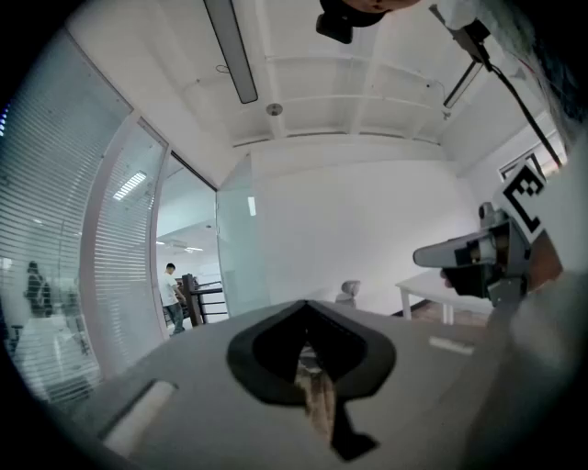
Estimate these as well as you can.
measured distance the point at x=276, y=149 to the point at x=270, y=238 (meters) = 1.58
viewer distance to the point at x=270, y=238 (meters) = 1.73
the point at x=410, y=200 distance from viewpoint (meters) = 1.72
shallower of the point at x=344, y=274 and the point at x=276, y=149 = point at x=344, y=274
